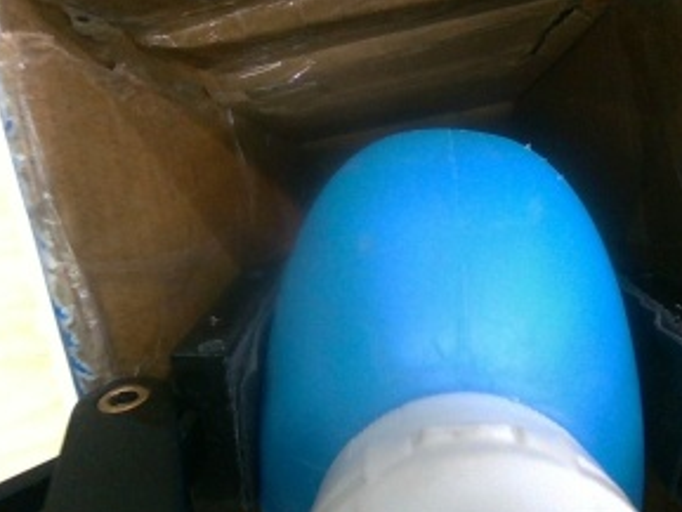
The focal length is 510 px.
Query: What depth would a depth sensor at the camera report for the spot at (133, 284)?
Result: approximately 3.2 inches
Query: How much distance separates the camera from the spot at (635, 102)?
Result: approximately 4.0 inches
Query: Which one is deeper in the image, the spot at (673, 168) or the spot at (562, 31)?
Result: the spot at (562, 31)
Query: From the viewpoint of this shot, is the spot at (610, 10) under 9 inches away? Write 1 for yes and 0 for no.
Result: 1
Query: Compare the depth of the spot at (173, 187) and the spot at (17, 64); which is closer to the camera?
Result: the spot at (17, 64)
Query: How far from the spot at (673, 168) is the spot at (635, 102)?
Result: approximately 0.7 inches
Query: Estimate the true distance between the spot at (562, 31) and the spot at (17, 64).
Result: approximately 4.6 inches
